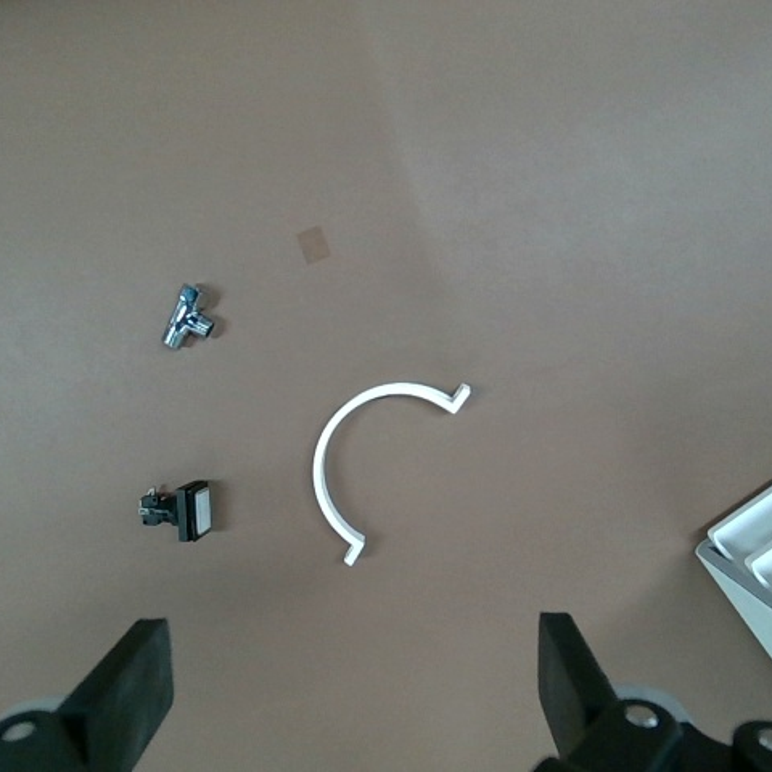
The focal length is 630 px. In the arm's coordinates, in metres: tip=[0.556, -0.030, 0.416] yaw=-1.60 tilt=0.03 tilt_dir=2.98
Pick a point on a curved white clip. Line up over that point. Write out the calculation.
Curved white clip: pixel (394, 390)
Going straight down, the gripper lands at: (388, 408)
Gap right in the image: about 0.006 m
Gap up in the image: about 0.018 m
Image right, in the arm's axes = (cos(yaw), sin(yaw)) = (cos(-1.60), sin(-1.60)) = (-0.029, -1.000)
Image up, in the arm's axes = (-sin(yaw), cos(yaw)) = (1.000, -0.029)
Move = gap right * image right + gap up * image up = 0.006 * (-0.029, -1.000) + 0.018 * (1.000, -0.029) = (0.018, -0.007) m
Target = tip + move = (0.556, -0.030) + (0.018, -0.007) = (0.574, -0.037) m
Length of the move = sqrt(0.018^2 + (-0.007)^2) = 0.019 m
Lined up before moving (within 0.02 m)? 0.019 < 0.02, so yes
